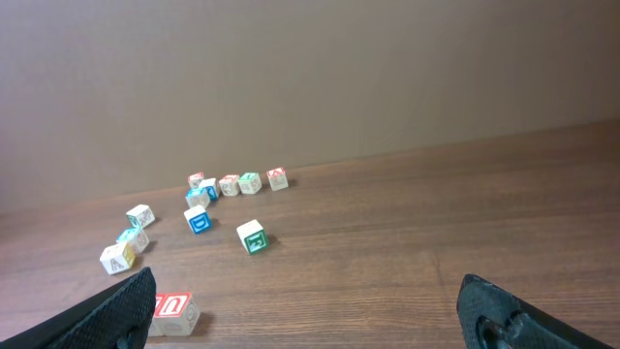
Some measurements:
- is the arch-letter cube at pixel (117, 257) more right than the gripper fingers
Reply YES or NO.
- NO
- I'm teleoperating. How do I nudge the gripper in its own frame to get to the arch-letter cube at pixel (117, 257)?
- left by 267 millimeters, then down by 217 millimeters, then forward by 275 millimeters
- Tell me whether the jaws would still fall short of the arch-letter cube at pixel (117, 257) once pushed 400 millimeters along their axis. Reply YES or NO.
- NO
